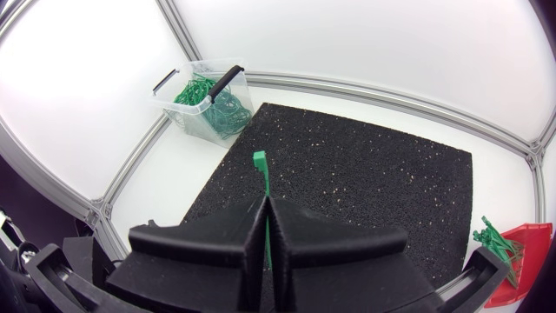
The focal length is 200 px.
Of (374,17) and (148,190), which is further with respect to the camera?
(148,190)

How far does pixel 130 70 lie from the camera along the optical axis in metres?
0.522

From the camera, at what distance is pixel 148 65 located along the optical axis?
57.4 cm

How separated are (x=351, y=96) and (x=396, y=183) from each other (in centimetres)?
27.5

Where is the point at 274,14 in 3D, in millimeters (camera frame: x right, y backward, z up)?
(11, -450, 359)

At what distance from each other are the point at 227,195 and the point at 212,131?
0.509 feet

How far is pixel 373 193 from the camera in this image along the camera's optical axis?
334 millimetres

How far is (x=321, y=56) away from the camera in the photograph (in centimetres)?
50.0

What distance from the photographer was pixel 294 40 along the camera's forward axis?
0.495 meters

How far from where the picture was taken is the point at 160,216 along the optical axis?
44.7 cm

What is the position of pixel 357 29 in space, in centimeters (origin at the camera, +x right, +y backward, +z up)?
(20.8, -37.7, 28.0)

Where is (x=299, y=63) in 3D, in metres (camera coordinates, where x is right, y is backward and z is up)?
(0.088, -0.555, 0.253)

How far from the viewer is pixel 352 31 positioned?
1.280 ft

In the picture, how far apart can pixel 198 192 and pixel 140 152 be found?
0.339 meters

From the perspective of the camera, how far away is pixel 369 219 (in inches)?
12.10

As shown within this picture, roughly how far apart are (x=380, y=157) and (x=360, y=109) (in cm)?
16.0

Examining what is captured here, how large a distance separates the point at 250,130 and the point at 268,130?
0.169 ft

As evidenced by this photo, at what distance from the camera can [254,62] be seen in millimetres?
639

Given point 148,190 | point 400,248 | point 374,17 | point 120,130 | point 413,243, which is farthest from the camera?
point 120,130

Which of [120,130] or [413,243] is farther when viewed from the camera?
[120,130]

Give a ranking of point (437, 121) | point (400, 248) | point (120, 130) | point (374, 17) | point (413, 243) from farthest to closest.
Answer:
point (120, 130) > point (437, 121) > point (374, 17) > point (413, 243) > point (400, 248)

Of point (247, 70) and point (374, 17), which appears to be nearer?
point (374, 17)

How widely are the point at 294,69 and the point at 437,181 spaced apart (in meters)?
0.506
